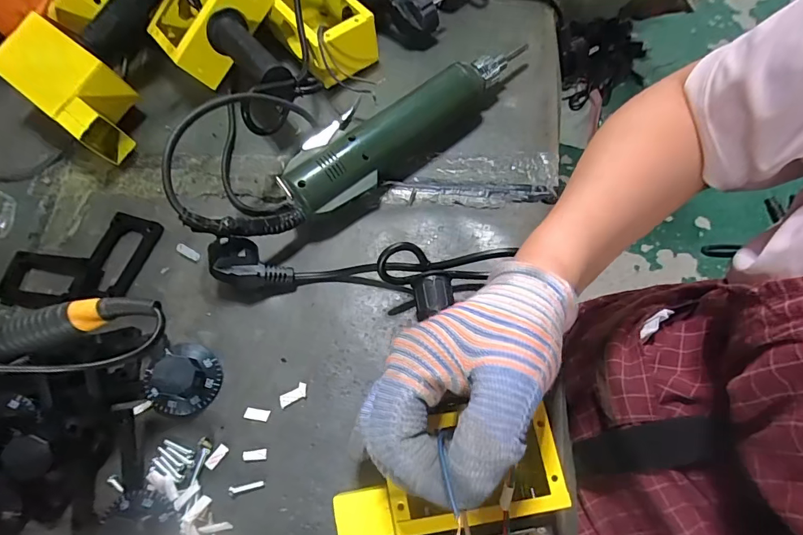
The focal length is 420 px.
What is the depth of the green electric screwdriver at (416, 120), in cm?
35.2
